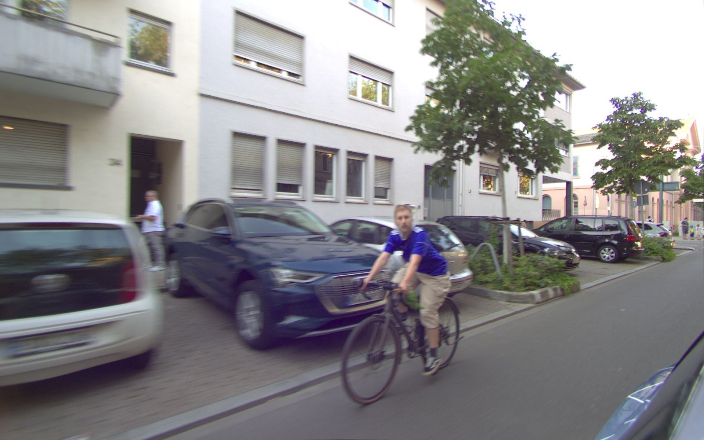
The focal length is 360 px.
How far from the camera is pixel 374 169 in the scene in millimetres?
13543

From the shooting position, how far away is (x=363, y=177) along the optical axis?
13170mm

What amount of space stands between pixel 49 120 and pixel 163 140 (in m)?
3.07

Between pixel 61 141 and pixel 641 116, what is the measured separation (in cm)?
2005

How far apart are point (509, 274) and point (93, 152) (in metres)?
9.18

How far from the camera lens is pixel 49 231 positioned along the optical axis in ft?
9.90

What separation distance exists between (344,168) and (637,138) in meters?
12.5

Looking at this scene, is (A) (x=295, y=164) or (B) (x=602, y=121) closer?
(A) (x=295, y=164)

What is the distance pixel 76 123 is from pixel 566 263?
11.0 m

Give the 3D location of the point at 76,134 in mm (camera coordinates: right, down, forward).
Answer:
(-5696, -1643, 7654)

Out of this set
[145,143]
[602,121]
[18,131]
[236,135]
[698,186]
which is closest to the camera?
[18,131]

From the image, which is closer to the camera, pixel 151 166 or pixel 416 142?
pixel 416 142

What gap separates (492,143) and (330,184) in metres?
5.80

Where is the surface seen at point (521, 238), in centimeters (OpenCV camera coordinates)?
(472, 58, 986)

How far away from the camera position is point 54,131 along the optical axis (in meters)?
7.48

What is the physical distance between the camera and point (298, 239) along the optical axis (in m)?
4.51

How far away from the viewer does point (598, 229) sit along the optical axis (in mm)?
13240

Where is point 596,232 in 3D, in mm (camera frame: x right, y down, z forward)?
(9044, 584, 13245)

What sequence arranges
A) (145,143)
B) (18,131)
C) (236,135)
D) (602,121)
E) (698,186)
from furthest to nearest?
(698,186)
(602,121)
(145,143)
(236,135)
(18,131)

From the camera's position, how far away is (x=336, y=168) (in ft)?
40.3

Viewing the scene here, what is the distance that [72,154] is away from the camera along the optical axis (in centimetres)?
762

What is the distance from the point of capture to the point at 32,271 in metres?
2.67

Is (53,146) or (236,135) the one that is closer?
(53,146)
